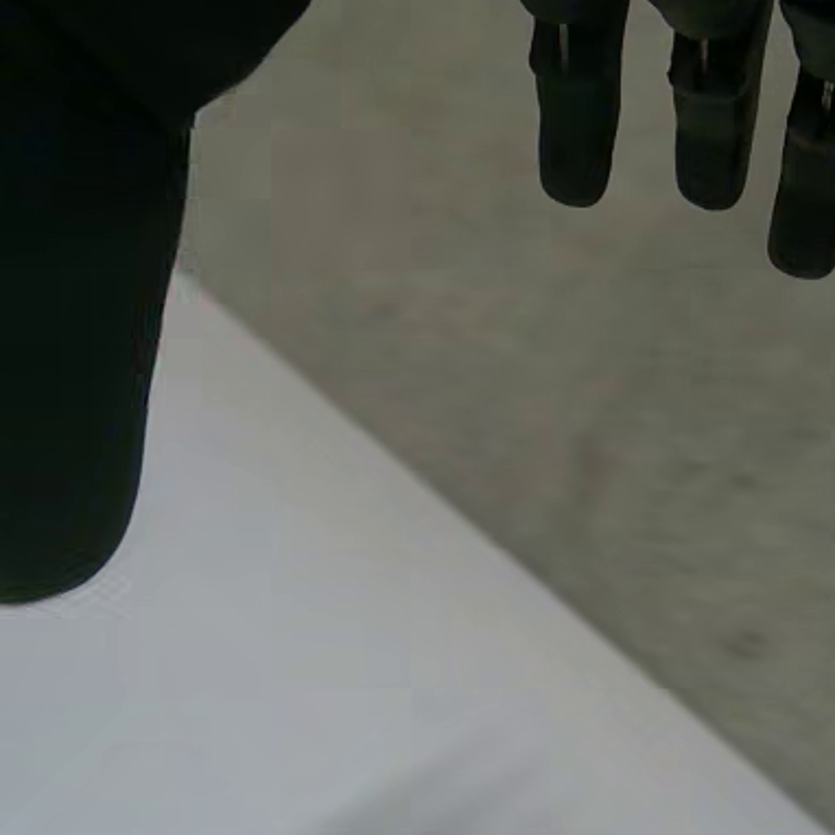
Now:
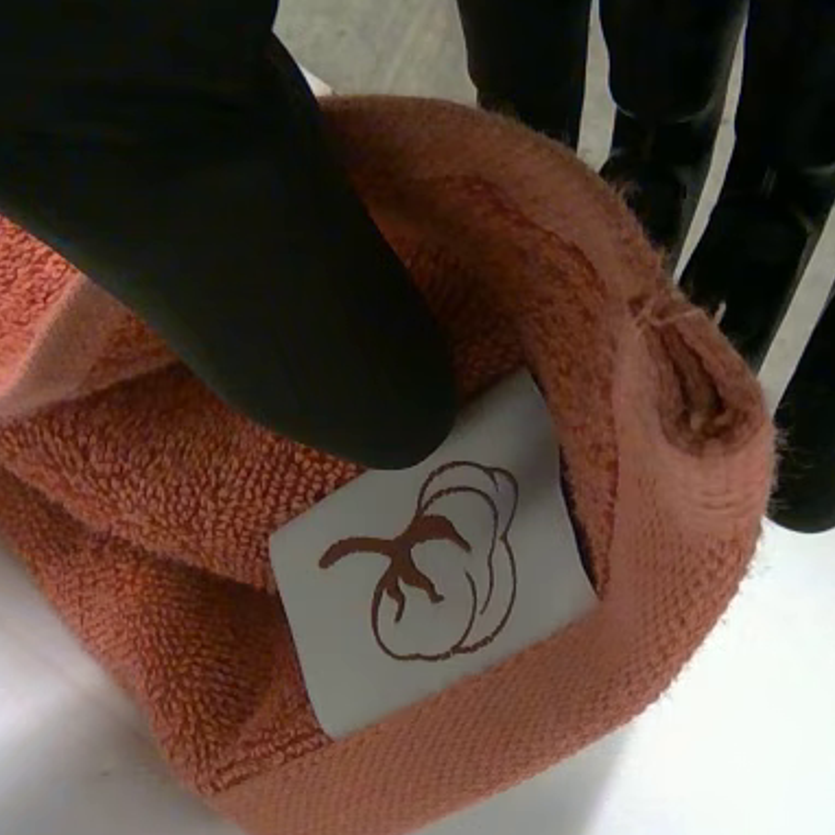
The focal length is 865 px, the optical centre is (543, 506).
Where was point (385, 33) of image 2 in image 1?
[518, 479]
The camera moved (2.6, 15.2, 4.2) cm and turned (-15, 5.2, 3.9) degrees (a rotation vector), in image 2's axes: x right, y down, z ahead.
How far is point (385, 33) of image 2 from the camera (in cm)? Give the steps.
Match in image 1: (518, 479)
Lens distortion: small
Corrected for the turn = (518, 479) rotated by (15, -5.2, -3.9) degrees = (426, 249)
Parallax in y = 249 − 33 = 216 px
Pixels from centre = 249 − 506 = -257 px
Depth = (focal length × move down − pixels from centre × move ahead) / parallax = (865 × 15.2 − (-257) × 4.2) / 216 = (13148 − (-1079.4)) / 216 = 14227.4 / 216 = 65.9 cm
